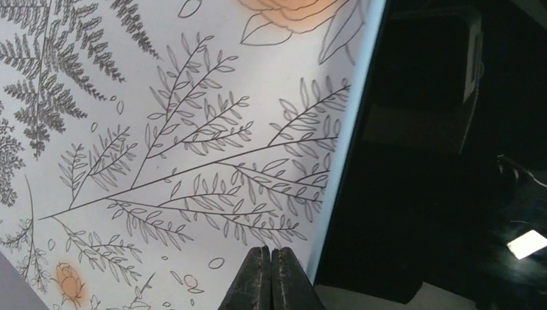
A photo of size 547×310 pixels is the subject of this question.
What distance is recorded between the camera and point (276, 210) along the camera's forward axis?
108mm

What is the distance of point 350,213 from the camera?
0.097m

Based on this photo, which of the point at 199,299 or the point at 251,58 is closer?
the point at 251,58

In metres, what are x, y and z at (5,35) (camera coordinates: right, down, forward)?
(-0.112, -0.050, 0.130)

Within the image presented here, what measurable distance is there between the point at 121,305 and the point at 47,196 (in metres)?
0.061

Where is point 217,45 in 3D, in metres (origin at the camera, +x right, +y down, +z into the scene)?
(-0.017, -0.034, 0.100)

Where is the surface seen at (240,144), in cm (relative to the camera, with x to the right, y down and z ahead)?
(-1.1, -0.4, 10.6)

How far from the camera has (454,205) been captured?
0.087m

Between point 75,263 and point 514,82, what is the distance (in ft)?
0.593

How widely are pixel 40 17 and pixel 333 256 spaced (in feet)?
0.458

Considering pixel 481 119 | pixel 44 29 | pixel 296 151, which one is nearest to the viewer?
pixel 481 119

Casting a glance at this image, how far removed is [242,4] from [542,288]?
110 mm

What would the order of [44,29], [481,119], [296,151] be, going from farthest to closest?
[44,29]
[296,151]
[481,119]

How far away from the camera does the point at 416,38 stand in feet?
0.264

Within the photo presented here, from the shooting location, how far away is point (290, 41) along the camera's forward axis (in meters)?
0.093

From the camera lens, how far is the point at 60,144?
0.135m

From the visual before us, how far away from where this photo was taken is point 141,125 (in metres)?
0.118

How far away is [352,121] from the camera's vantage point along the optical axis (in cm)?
9.1

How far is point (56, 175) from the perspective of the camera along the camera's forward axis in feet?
0.462

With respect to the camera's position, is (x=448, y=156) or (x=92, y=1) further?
(x=92, y=1)

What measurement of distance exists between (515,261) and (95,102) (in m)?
0.144

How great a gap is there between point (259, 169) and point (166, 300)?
0.076 meters

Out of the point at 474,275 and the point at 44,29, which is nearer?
the point at 474,275
